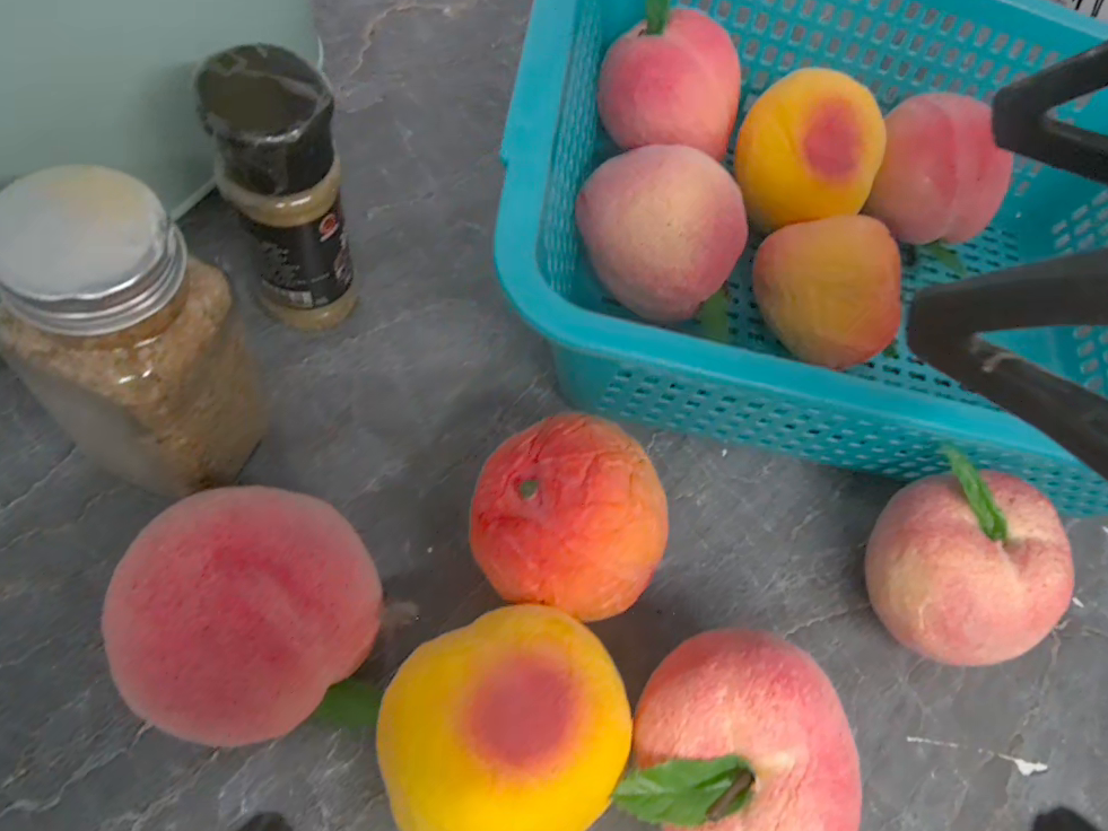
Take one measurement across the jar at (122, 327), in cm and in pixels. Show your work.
Physical size ≈ 11.0 cm
Opposite edges: (3, 189), (241, 466)
Apparent size = √((241 - 3)² + (466 - 189)²) = 365 px
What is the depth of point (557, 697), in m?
0.223
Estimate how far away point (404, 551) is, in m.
0.297
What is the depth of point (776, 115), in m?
0.366
